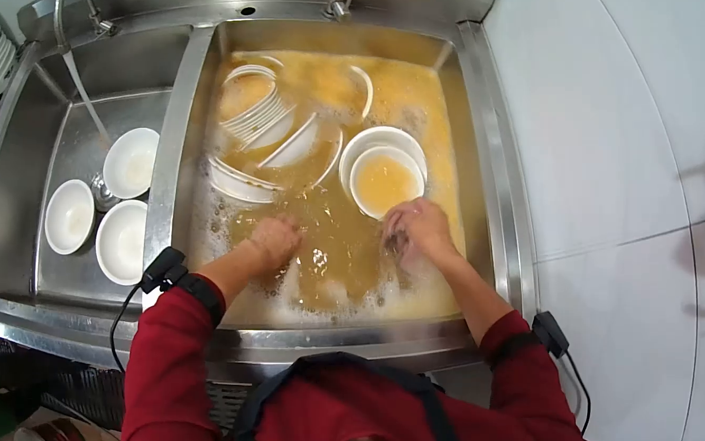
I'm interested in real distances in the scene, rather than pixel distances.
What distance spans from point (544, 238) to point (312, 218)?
41.9 cm

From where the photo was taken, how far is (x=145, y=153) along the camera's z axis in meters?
0.65

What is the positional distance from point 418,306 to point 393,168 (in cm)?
27.2

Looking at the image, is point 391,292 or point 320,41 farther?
point 320,41

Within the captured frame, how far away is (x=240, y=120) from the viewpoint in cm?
59.4

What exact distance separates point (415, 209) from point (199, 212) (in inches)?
14.87

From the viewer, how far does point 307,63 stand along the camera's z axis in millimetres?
650

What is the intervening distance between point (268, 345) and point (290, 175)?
0.31 m

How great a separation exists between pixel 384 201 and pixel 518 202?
251 mm

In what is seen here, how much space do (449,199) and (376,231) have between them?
0.533 feet

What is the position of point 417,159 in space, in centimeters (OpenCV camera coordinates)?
(12.8, -12.1, 62.6)

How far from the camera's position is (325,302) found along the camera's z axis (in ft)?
1.82

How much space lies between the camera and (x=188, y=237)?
0.50 metres

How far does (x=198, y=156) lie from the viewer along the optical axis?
547 millimetres

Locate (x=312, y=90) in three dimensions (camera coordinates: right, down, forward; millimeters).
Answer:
(-86, -267, 631)

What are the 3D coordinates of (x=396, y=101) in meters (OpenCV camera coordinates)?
(0.095, -0.262, 0.674)

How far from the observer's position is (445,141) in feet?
2.17

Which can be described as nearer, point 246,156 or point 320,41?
point 246,156

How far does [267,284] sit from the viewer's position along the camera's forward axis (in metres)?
0.54

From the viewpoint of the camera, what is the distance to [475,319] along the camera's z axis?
424mm
